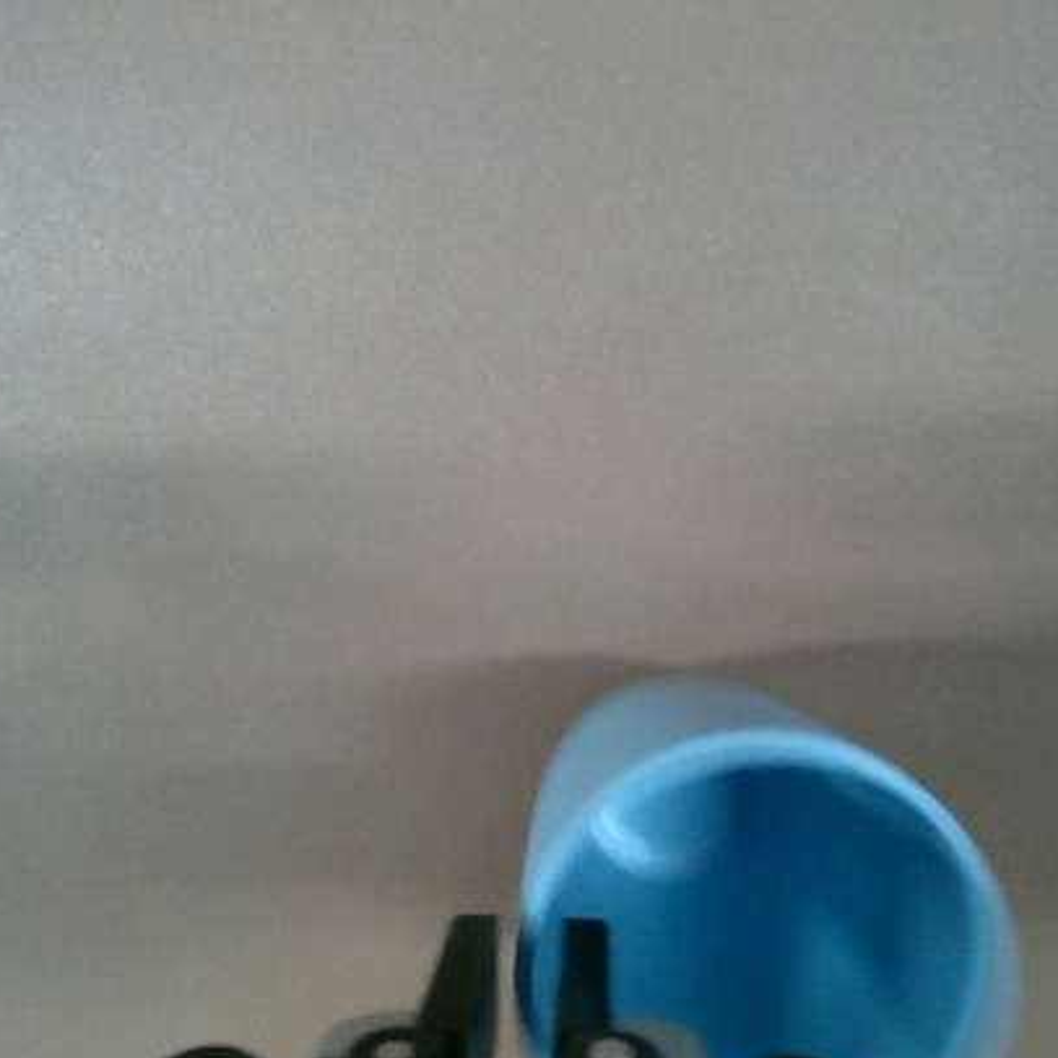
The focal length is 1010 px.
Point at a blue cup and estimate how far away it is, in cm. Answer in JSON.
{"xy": [799, 908], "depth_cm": 21.8}
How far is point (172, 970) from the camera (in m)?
0.280
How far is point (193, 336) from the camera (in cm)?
23.4
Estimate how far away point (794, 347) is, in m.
0.232
